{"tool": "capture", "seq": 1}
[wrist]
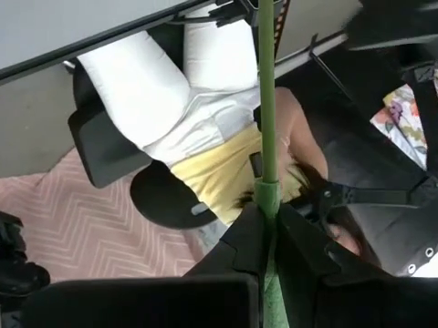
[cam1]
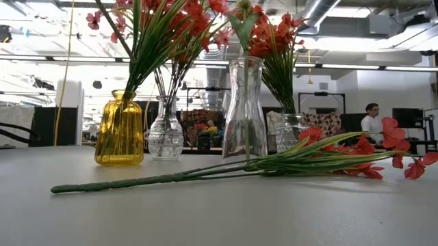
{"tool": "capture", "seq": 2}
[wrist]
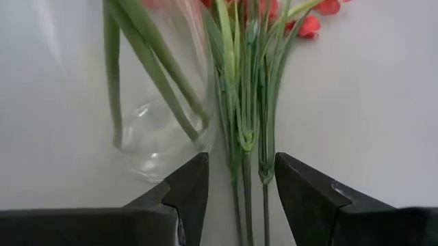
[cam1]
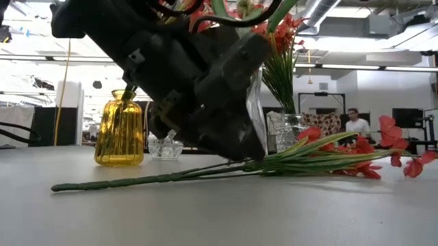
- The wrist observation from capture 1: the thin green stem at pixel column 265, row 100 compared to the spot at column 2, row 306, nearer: thin green stem at pixel column 265, row 100
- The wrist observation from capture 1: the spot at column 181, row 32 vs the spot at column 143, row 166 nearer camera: spot at column 181, row 32
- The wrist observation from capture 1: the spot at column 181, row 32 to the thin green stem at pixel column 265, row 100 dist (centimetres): 74.3
